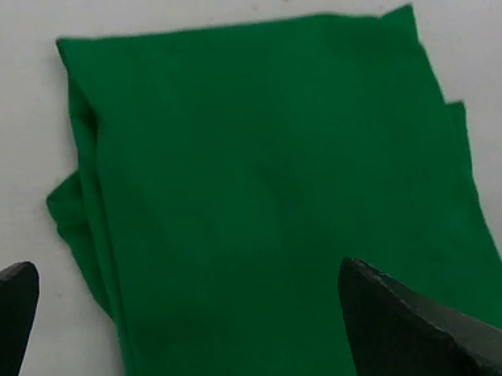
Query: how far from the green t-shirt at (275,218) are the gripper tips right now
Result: 14.0 centimeters
